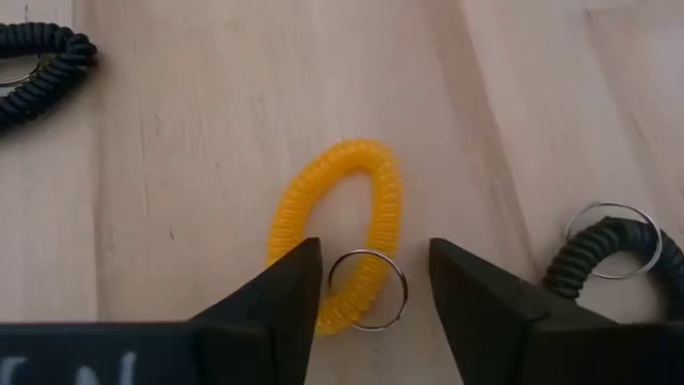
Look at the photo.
closest to end effector among the black spring keychain @ column 32, row 39 and the orange spring keychain @ column 355, row 154: the orange spring keychain
